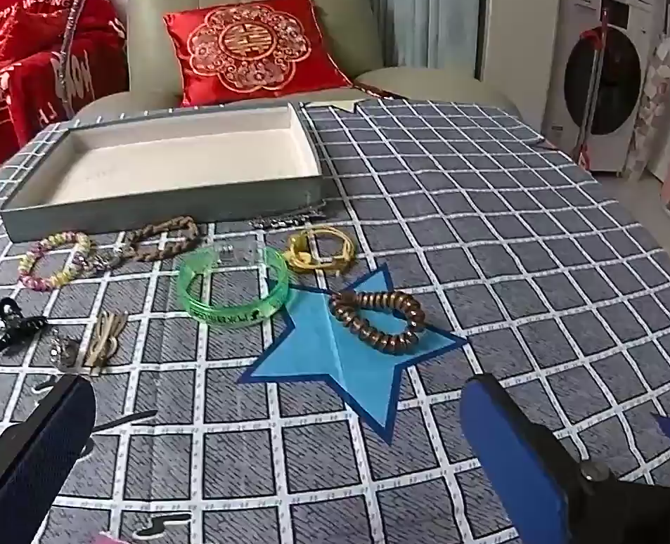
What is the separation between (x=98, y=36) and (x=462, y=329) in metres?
1.553

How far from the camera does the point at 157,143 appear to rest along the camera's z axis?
48.1 cm

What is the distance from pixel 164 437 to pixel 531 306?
247 mm

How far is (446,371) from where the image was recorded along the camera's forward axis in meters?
0.240

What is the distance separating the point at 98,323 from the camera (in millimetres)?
251

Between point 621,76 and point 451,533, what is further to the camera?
point 621,76

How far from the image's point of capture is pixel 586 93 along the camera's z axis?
4.511 feet

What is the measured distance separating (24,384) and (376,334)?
0.708ft

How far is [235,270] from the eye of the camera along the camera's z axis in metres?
0.301

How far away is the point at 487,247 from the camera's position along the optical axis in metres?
0.335

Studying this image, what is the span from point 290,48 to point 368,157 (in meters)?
0.688

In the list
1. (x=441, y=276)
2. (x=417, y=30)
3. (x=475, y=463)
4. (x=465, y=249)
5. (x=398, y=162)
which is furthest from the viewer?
(x=417, y=30)

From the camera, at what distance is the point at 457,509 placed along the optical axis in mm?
173

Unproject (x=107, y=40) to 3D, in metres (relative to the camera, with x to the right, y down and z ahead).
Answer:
(-0.788, -0.834, 1.229)

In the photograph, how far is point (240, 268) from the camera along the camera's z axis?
0.993 feet

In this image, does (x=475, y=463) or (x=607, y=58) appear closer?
(x=475, y=463)

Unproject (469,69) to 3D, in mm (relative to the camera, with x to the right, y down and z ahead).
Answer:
(402, -568, 1100)

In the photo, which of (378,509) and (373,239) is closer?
(378,509)

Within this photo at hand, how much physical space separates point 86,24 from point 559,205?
1.604 m

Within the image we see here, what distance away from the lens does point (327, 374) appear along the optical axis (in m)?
0.236

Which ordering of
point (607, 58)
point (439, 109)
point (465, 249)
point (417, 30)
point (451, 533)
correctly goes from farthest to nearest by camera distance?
point (607, 58)
point (417, 30)
point (439, 109)
point (465, 249)
point (451, 533)

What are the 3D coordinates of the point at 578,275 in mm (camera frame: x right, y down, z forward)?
(200, 4, 314)

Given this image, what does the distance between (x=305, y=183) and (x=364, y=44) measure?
107.6cm
